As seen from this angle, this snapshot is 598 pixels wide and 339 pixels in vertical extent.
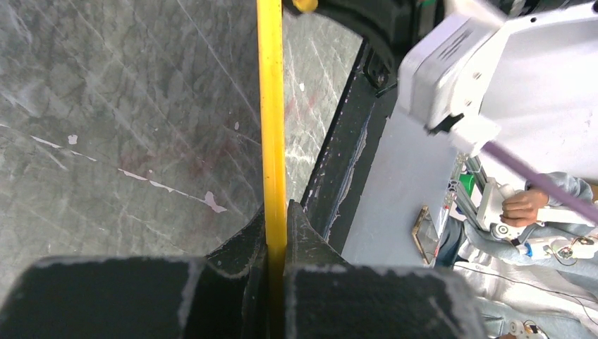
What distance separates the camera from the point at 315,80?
393mm

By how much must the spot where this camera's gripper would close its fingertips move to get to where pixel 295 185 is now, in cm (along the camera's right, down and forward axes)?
(0.3, 0.1, 24.5)

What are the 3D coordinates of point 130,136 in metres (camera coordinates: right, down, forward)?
(-0.138, -0.029, 0.248)

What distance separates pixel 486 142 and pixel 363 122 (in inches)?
12.50

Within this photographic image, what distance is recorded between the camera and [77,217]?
230mm

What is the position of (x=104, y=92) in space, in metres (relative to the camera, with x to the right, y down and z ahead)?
(-0.149, -0.060, 0.231)

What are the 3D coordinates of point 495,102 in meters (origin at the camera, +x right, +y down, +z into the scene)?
(0.881, -0.309, 1.347)

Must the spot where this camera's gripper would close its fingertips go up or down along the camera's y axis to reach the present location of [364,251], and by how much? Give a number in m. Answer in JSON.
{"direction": "down", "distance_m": 0.124}

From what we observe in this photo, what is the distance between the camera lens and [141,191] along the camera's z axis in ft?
0.856

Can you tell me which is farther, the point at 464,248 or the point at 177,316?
the point at 464,248

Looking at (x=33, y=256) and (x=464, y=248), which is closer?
(x=33, y=256)

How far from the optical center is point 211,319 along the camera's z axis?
0.039 m

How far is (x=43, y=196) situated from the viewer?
8.43 inches

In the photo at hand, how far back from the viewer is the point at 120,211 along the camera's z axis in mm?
251

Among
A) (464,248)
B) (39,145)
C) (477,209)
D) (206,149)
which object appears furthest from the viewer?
(464,248)

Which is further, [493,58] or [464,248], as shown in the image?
[464,248]

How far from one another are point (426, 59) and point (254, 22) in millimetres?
229

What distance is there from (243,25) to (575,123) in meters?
1.603

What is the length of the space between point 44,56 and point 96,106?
1.68 inches

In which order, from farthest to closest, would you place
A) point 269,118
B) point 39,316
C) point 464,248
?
point 464,248 > point 269,118 > point 39,316

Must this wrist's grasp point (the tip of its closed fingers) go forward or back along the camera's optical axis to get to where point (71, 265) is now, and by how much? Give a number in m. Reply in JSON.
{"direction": "back", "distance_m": 0.115}

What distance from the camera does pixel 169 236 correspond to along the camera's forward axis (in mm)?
284

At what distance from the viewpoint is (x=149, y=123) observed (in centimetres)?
25.7

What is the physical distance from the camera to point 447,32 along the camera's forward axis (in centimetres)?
14.4

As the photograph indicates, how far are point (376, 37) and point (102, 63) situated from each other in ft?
0.670

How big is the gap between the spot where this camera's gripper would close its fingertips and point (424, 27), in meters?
0.133

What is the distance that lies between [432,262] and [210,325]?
33.36 inches
